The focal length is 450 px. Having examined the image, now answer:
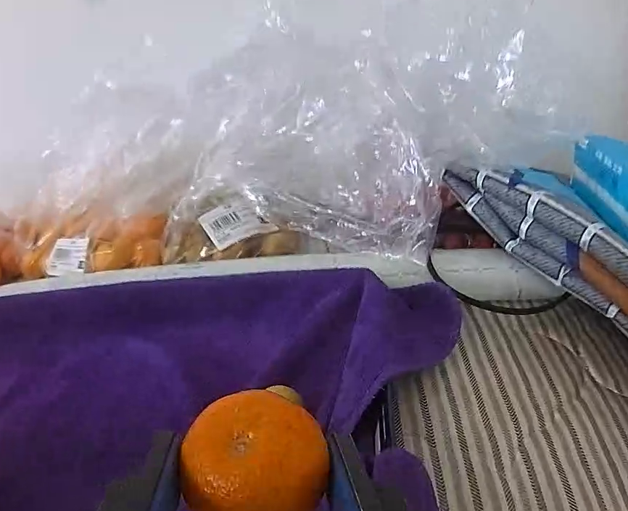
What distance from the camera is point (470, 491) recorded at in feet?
0.570

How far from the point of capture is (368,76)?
278 millimetres

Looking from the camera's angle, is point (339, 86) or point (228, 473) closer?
point (228, 473)

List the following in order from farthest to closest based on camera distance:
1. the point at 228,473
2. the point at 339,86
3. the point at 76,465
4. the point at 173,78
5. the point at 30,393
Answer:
the point at 173,78
the point at 339,86
the point at 30,393
the point at 76,465
the point at 228,473

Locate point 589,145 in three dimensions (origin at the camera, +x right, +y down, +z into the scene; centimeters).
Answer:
(24.9, -10.8, 33.9)

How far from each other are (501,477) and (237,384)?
0.475 feet

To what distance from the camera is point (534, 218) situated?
0.258 metres

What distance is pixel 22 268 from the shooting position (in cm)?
37.8

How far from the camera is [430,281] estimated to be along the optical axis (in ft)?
0.909

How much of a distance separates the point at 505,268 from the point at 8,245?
18.60 inches

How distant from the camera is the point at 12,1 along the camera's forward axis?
33.9 cm

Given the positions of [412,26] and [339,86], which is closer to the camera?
[412,26]

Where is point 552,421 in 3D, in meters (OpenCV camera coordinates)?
(0.131, 0.081, 0.202)

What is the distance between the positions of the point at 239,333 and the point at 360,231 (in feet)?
0.328

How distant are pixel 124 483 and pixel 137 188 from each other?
1.151 feet

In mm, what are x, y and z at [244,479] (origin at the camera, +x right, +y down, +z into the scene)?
(-15, 51, 92)

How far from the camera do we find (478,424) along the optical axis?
0.207 meters

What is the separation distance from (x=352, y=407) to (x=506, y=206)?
0.173 meters

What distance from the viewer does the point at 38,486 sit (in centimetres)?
17.9

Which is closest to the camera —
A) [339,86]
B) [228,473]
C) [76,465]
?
[228,473]

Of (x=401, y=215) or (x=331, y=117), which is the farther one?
(x=331, y=117)

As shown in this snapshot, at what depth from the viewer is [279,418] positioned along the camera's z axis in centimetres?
10.5

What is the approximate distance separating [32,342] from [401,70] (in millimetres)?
313
